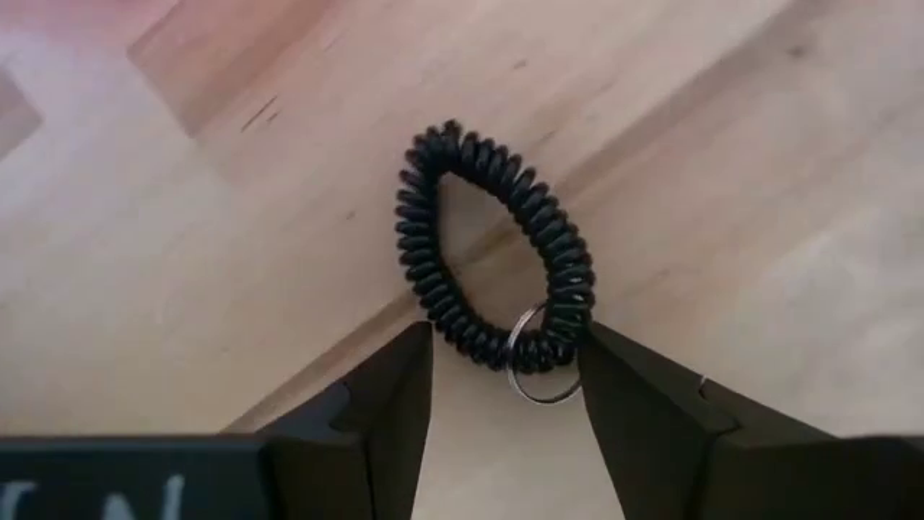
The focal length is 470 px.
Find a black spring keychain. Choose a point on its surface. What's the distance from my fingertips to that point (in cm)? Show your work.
Where the fingertips would meet: pixel (509, 345), depth ≈ 11.0 cm
Black spring keychain: pixel (521, 351), depth ≈ 10.5 cm
Ahead = object depth − fingertip depth = 10.5 − 11.0 = -0.5 cm
Right of the fingertips ≈ 0.2 cm
Down from the fingertips ≈ 0.1 cm
Straight-line distance = √(ahead² + right² + down²) = √((-0.5)² + 0.2² + 0.1²) = 0.5 cm
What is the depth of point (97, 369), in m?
0.127
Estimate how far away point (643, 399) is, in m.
0.074
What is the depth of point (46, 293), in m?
0.127
